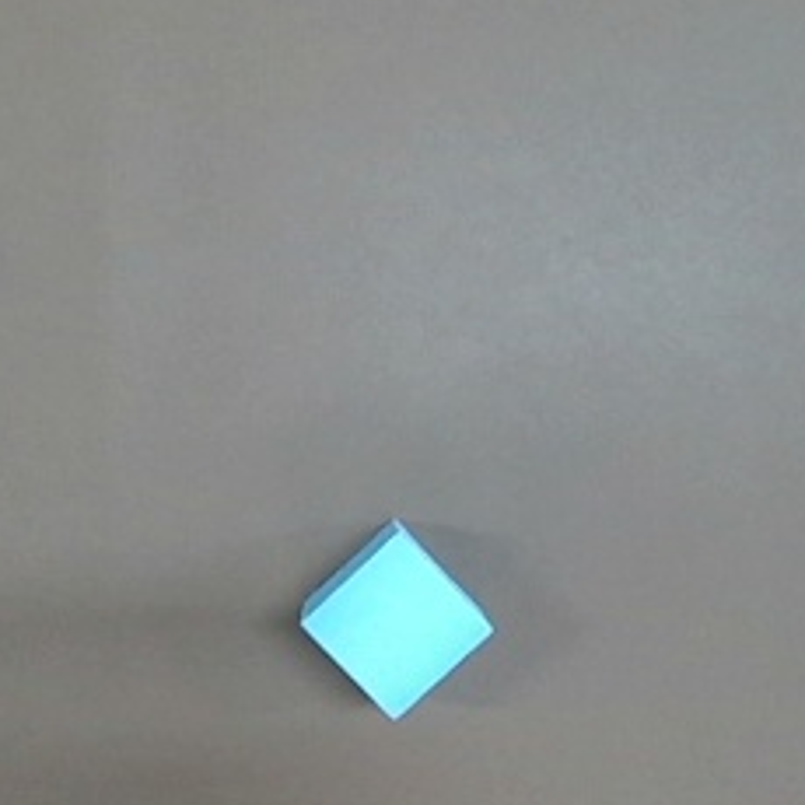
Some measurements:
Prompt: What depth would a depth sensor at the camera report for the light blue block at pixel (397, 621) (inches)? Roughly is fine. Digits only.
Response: 23

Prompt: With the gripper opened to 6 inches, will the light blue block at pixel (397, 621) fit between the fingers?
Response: yes

